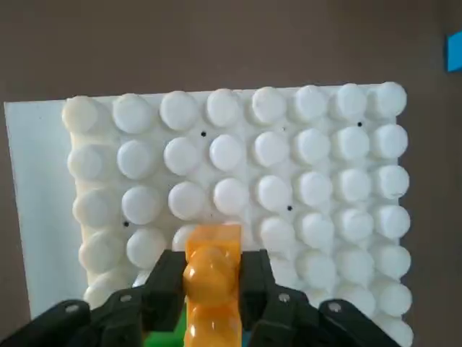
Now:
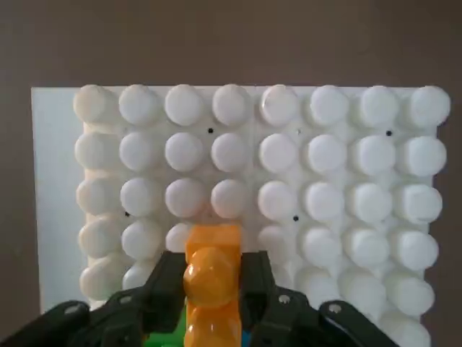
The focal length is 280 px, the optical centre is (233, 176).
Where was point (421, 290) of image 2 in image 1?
[400, 255]
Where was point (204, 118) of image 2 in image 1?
[198, 122]
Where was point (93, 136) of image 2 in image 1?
[87, 148]
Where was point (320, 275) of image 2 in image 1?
[318, 256]
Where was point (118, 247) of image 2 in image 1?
[121, 259]
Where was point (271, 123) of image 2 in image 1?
[262, 122]
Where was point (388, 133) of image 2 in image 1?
[359, 124]
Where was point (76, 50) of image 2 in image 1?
[52, 62]
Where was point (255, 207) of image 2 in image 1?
[253, 202]
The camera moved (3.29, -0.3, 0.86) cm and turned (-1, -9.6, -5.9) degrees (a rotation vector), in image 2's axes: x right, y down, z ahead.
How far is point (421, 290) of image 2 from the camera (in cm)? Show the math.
Same point in image 1: (400, 255)
Lens distortion: small
With the camera's turn undone = (400, 255) rotated by (1, 9.6, 5.9) degrees = (460, 280)
Parallax in x = 460 - 421 = 39 px
Pixels from centre = 460 - 233 = 227 px
Depth = (focal length * move right - pixels from centre * move ahead) / parallax = (280 * 3.29 - 227 * 0.86) / 39 = (921.2 - 195.22) / 39 = 725.98 / 39 = 18.6 cm
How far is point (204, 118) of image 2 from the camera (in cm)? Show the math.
Same point in image 1: (198, 122)
Lens distortion: small
With the camera's turn undone = (198, 122) rotated by (1, 9.6, 5.9) degrees = (251, 116)
Parallax in x = 251 - 204 = 47 px
Pixels from centre = 251 - 233 = 18 px
Depth = (focal length * move right - pixels from centre * move ahead) / parallax = (280 * 3.29 - 18 * 0.86) / 47 = (921.2 - 15.48) / 47 = 905.72 / 47 = 19.3 cm
